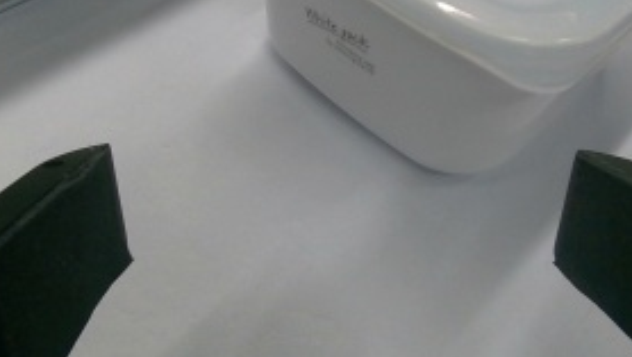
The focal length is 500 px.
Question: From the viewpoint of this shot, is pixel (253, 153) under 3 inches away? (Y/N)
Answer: N.

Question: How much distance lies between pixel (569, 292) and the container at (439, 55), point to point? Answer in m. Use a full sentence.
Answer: The container at (439, 55) lies at a distance from pixel (569, 292) of about 0.08 meters.

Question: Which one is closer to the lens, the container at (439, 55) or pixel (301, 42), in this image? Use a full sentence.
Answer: Between the container at (439, 55) and pixel (301, 42), the one closer to the camera is the container at (439, 55).

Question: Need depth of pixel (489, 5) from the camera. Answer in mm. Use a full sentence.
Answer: The z-distance from the camera to pixel (489, 5) is 112 millimeters.

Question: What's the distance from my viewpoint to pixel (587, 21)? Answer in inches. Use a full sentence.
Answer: The camera is separated from pixel (587, 21) by 4 inches.

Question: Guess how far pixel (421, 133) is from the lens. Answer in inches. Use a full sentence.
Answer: From the lens, pixel (421, 133) is about 6 inches away.

